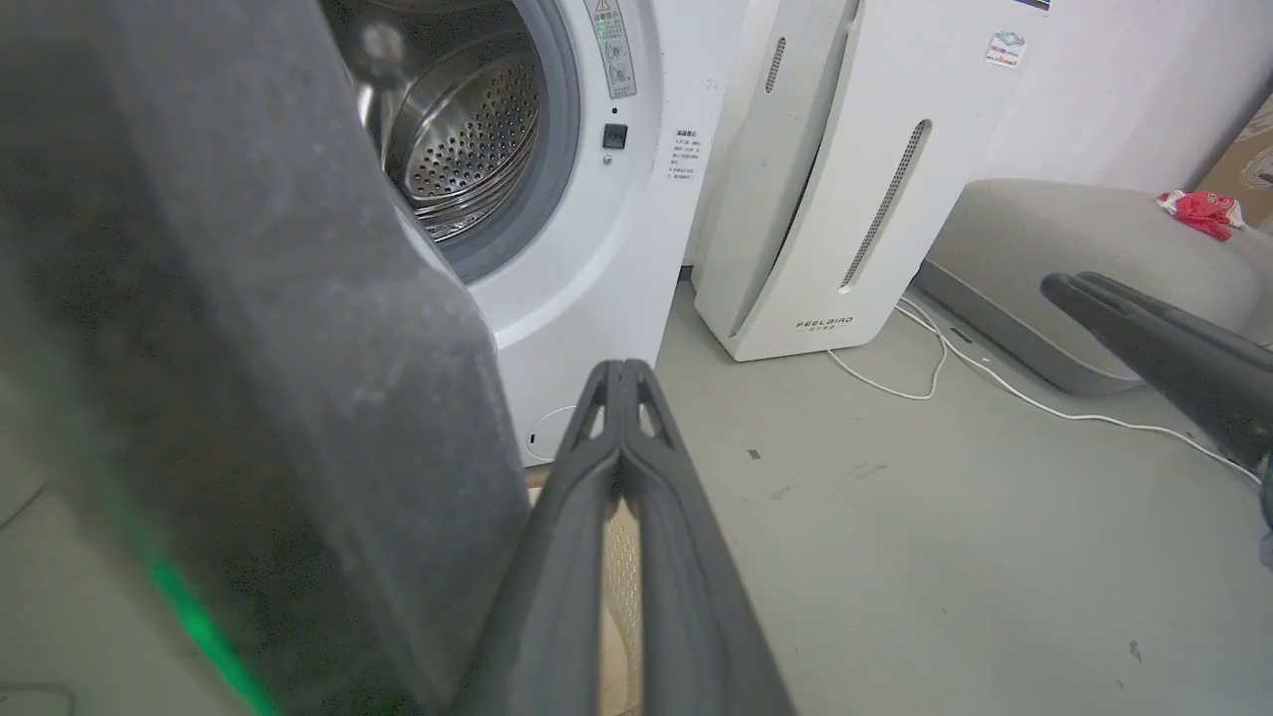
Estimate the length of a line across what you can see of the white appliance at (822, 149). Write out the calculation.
Actual size ≈ 39.1 cm
Endpoints: (747, 115), (951, 207)
Size in the image = √((951 − 747)² + (207 − 115)²) = 224 px
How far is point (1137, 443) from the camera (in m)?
1.02
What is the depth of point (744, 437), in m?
0.85
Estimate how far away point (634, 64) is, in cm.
41.5
